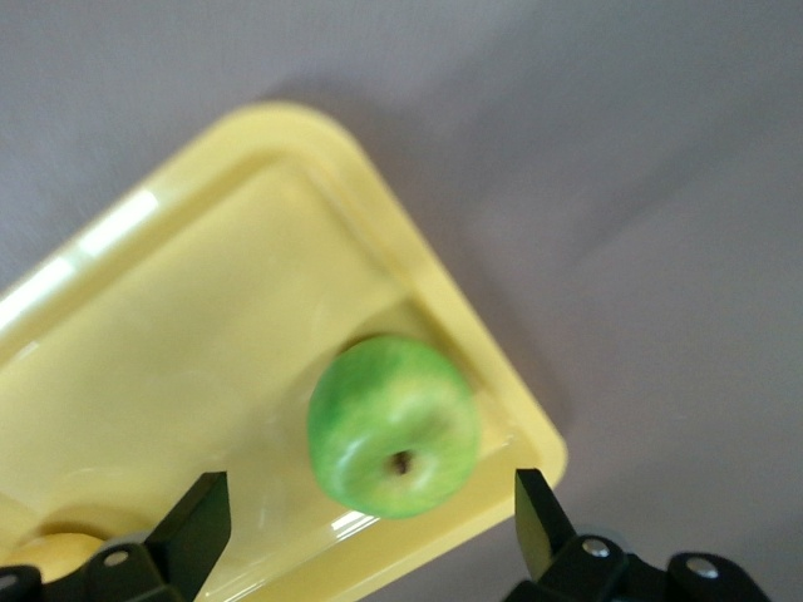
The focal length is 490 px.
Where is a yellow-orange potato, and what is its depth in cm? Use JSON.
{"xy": [52, 556], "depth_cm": 26.9}
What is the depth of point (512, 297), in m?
0.256
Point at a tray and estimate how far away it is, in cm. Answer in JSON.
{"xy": [188, 326], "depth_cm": 23.7}
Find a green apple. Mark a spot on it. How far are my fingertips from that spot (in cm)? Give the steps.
Where the fingertips would meet: pixel (372, 479), depth ~ 16.4 cm
Green apple: pixel (394, 428), depth ~ 20.7 cm
Ahead = object depth - fingertip depth = 20.7 - 16.4 = 4.3 cm
Right of the fingertips ~ 0.7 cm
Down from the fingertips ~ -0.6 cm
Straight-line distance = sqrt(ahead**2 + right**2 + down**2) = sqrt(4.3**2 + 0.7**2 + (-0.6)**2) = 4.4 cm
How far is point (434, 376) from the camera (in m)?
0.216
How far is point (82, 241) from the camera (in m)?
0.188
